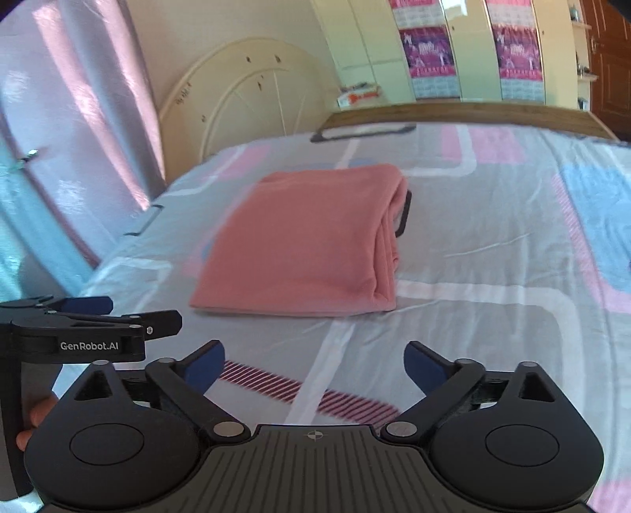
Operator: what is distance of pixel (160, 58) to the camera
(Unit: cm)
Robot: 80.5
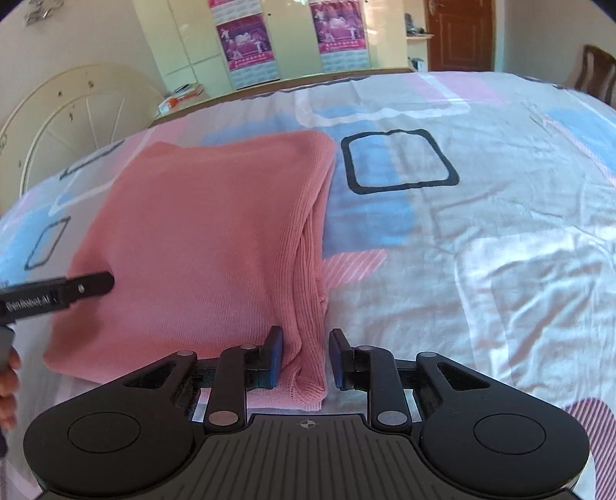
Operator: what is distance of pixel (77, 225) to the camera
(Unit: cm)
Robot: 34.1
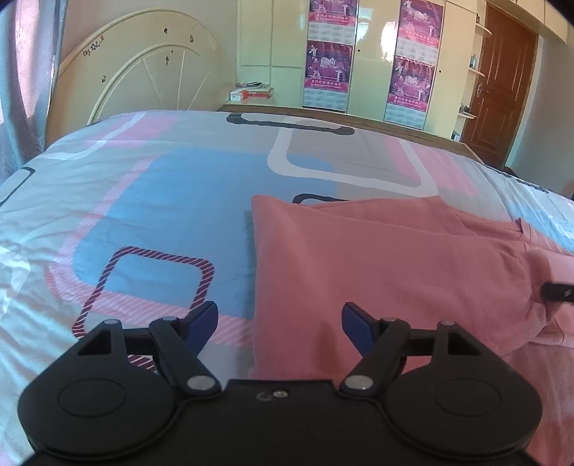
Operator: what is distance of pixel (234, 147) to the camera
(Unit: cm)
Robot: 38.4
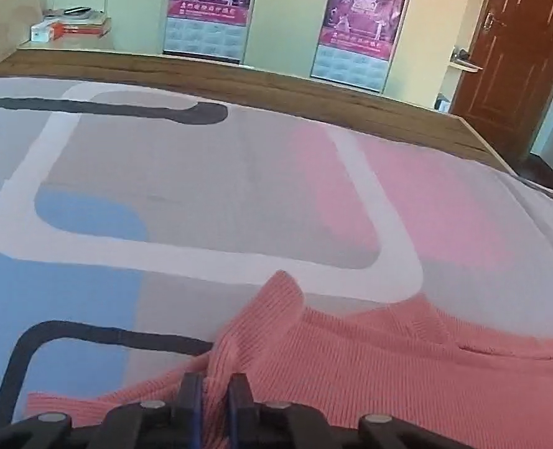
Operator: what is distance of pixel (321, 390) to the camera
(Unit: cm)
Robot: 16.6
